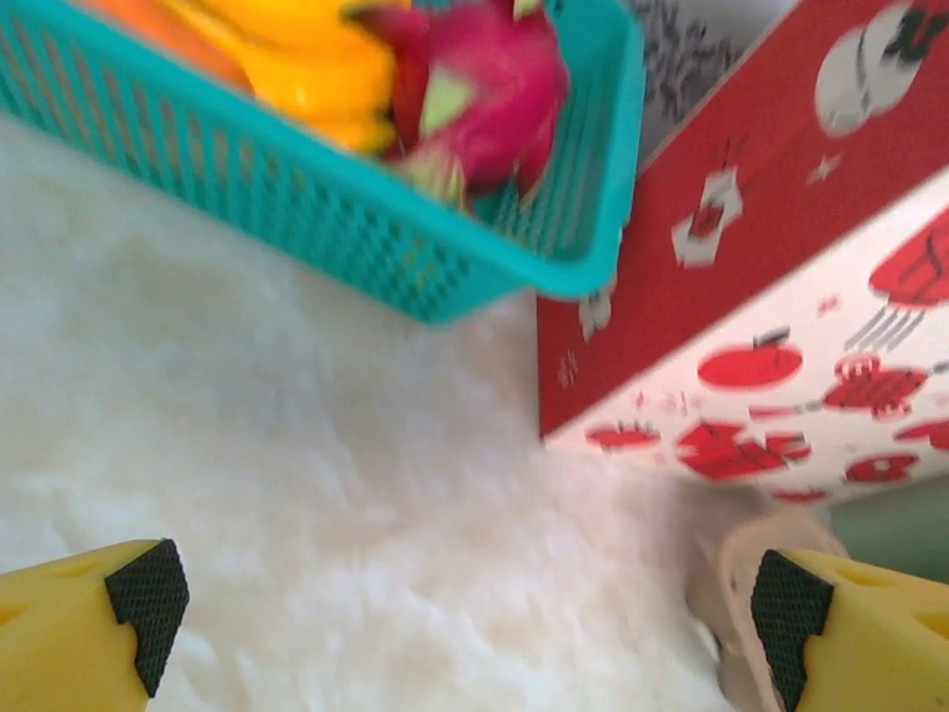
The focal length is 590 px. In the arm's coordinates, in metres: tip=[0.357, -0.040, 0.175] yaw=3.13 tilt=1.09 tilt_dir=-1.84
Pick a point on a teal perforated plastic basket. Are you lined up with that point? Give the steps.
Teal perforated plastic basket: at (77, 80)
Where the gripper would land if it went straight down: (272, 663)
Offset right in the image ~ -0.121 m
Offset up in the image ~ 0.183 m
Image right, in the arm's axes = (cos(yaw), sin(yaw)) = (cos(3.13), sin(3.13)) = (-1.000, 0.012)
Image up, in the arm's axes = (-sin(yaw), cos(yaw)) = (-0.012, -1.000)
Move = offset right * image right + offset up * image up = -0.121 * (-1.000, 0.012) + 0.183 * (-0.012, -1.000) = (0.119, -0.184) m
New position = tip + move = (0.357, -0.040) + (0.119, -0.184) = (0.476, -0.224) m
Length of the move = sqrt(0.119**2 + (-0.184)**2) = 0.219 m
Lined up (within 0.02 m)? 0.219 >= 0.02, so no
